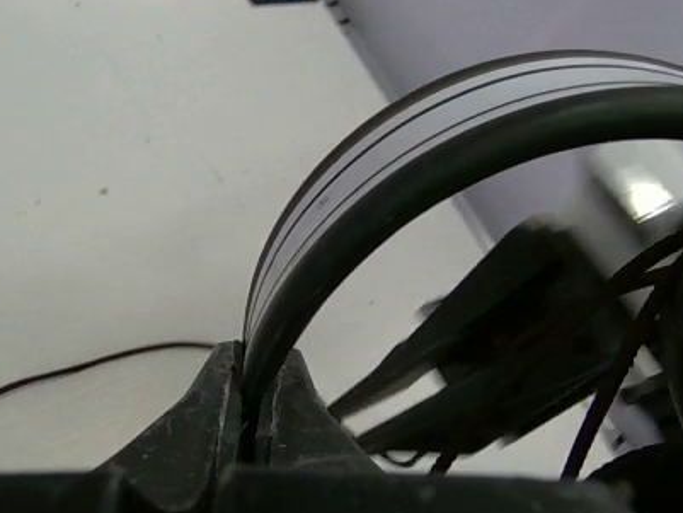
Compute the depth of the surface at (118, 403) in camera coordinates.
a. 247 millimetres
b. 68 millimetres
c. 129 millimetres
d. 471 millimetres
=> d.
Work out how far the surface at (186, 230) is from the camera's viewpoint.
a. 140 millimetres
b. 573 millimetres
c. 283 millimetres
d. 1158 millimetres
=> b.
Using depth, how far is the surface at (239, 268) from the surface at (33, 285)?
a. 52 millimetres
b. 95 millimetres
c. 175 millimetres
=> c.
